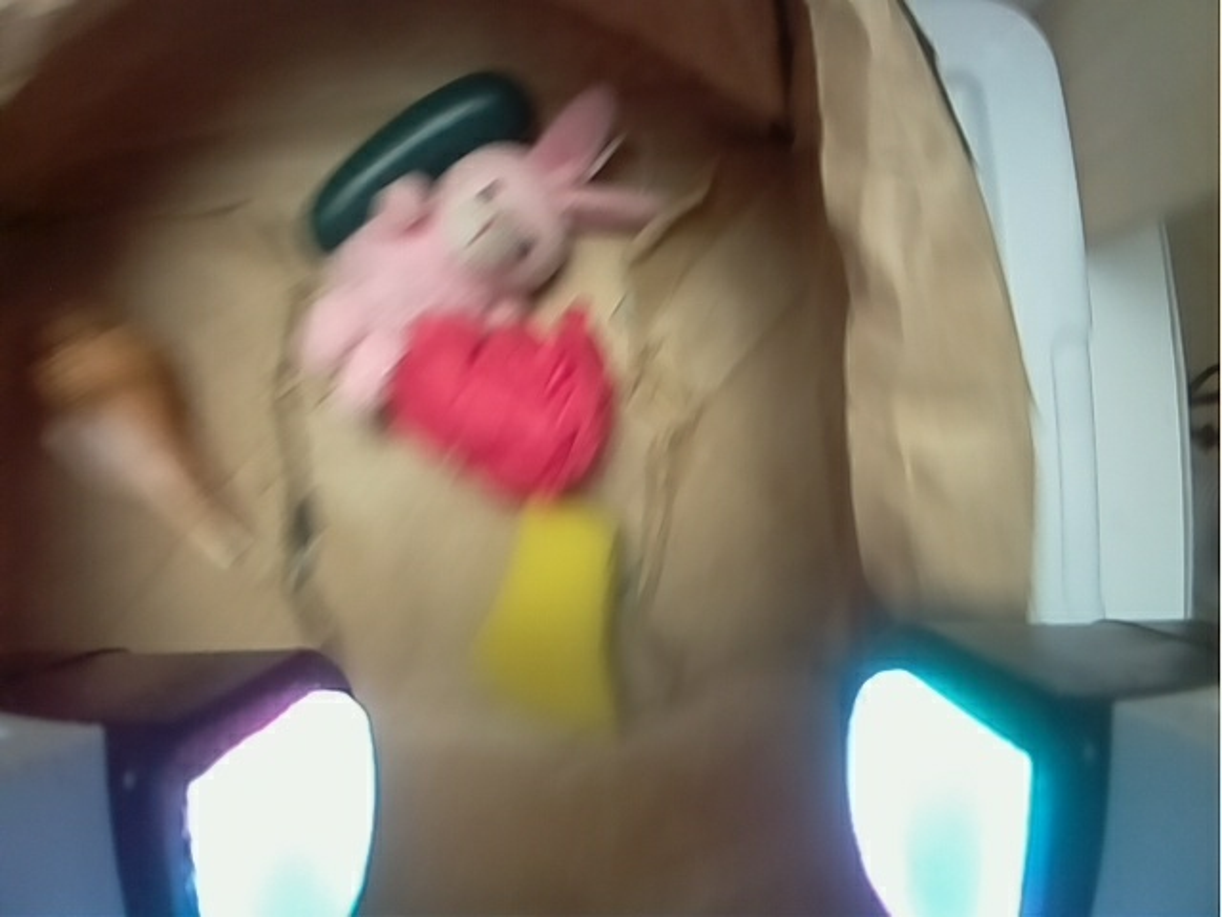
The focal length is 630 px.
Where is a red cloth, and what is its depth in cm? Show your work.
Pixel: (508, 402)
Opposite edges: (388, 414), (611, 401)
Span in the image = √((611 − 388)² + (414 − 401)²) = 223 px
True span ≈ 5.5 cm
Depth = focal length × true span / span in the image = 630 × 5.5 / 223 = 15.5 cm
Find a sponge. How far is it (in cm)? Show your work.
Pixel: (554, 608)
Opposite edges: (546, 505), (546, 717)
Span in the image = 717 − 505 = 212 px
True span ≈ 5.6 cm
Depth = focal length × true span / span in the image = 630 × 5.6 / 212 = 16.6 cm
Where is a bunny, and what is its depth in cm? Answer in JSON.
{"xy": [476, 232], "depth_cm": 15.8}
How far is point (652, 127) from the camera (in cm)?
18.2
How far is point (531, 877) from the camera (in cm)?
19.1
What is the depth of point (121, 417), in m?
0.17
